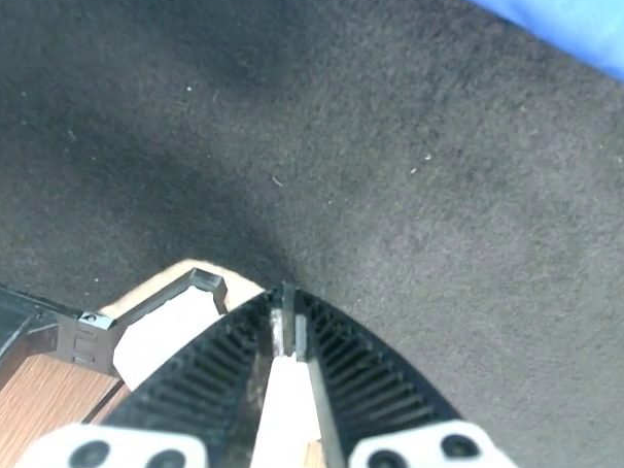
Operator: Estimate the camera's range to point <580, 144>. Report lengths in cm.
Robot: The depth is 14 centimeters.
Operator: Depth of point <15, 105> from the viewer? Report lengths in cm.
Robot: Its depth is about 16 centimeters.
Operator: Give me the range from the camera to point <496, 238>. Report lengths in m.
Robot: I'd estimate 0.17 meters.
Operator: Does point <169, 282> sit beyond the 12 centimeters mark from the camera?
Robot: Yes.
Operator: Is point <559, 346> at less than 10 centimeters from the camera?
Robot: No.
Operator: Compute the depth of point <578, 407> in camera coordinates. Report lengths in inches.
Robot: It's roughly 8 inches from the lens.
